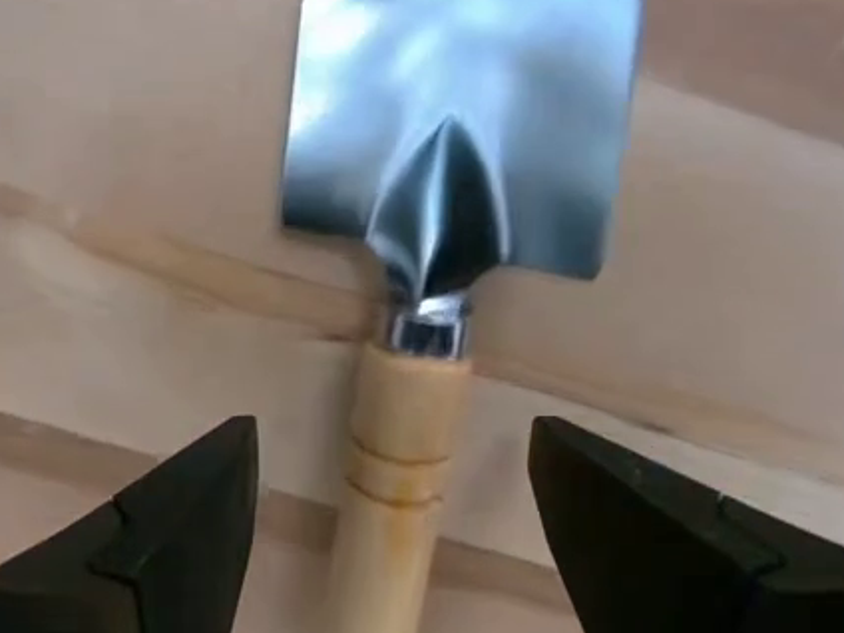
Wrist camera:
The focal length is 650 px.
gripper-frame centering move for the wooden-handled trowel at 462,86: right by 0.3 in; up by 2.2 in
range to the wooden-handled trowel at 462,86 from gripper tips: 2.3 in
